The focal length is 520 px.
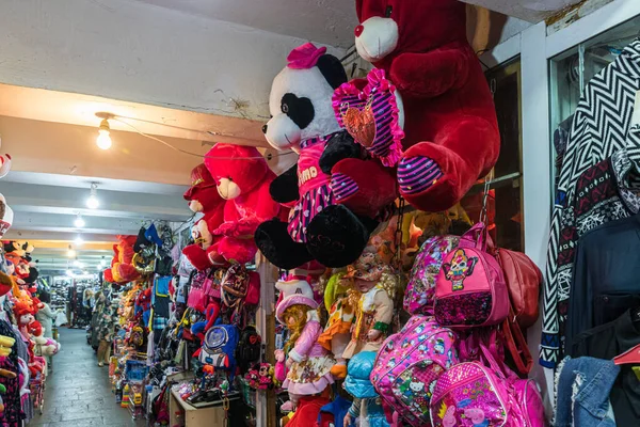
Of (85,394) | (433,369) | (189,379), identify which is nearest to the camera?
(433,369)

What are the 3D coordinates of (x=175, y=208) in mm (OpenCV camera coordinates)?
(-1461, -49, 5246)

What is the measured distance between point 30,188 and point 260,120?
3306mm

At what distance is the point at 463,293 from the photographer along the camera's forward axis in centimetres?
128

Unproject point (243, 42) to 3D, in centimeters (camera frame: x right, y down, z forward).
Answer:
(-35, -78, 238)

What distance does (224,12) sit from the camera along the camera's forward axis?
2.24 metres

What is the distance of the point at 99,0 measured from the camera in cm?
212

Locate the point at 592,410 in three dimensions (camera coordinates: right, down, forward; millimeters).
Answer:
(530, 382, 1009)

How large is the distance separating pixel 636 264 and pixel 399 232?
92cm

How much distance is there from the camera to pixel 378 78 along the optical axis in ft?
4.78

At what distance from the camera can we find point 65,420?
6035 millimetres

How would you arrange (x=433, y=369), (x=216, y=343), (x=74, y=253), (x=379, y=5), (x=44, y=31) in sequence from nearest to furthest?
(x=433, y=369)
(x=379, y=5)
(x=44, y=31)
(x=216, y=343)
(x=74, y=253)

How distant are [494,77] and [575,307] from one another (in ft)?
2.83

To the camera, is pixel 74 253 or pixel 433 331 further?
pixel 74 253

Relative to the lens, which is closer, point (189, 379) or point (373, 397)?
point (373, 397)

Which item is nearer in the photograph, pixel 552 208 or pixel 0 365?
pixel 552 208

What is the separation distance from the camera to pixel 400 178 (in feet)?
4.33

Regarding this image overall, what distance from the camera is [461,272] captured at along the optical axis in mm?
1305

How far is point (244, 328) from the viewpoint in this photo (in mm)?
3549

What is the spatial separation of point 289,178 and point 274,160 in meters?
0.94

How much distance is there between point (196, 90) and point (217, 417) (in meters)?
2.52

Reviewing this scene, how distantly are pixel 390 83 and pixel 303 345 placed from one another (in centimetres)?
119

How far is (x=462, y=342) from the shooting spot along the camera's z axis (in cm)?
138
